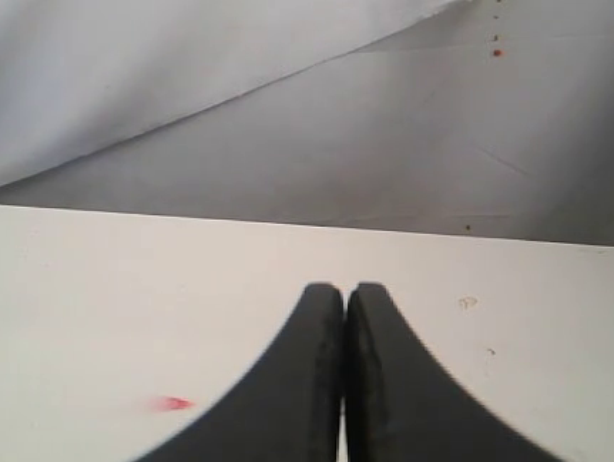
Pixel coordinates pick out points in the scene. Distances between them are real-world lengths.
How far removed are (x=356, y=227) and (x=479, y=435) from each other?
905 mm

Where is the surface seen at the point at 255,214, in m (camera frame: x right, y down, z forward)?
(-0.071, -0.023, 0.982)

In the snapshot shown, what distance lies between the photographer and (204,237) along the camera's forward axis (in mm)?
683

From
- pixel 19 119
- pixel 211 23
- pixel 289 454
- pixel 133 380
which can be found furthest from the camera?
pixel 19 119

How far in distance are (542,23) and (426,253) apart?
0.371 m

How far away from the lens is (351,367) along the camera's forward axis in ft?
0.327

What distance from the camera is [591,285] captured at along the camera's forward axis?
60.9 centimetres

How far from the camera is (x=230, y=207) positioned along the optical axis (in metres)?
0.982

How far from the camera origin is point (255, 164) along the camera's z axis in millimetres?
948

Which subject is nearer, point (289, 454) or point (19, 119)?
point (289, 454)

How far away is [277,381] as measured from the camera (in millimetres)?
84

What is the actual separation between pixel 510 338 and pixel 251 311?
0.202m

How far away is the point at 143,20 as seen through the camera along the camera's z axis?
0.868 m

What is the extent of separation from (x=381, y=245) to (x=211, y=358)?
21.8cm

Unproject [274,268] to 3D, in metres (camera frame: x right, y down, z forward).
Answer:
(-0.029, 0.033, 0.626)

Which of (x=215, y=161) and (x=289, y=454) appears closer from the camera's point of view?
(x=289, y=454)

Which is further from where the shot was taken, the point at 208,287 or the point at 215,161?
the point at 215,161

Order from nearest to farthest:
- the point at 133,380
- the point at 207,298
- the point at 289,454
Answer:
1. the point at 289,454
2. the point at 133,380
3. the point at 207,298

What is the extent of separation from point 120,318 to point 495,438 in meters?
0.517

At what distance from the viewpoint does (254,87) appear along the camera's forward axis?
35.32 inches

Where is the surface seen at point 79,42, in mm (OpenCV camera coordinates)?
(-287, -238, 884)

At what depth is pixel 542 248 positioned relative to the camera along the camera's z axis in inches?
26.37

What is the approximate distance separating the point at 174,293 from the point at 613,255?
0.404 m
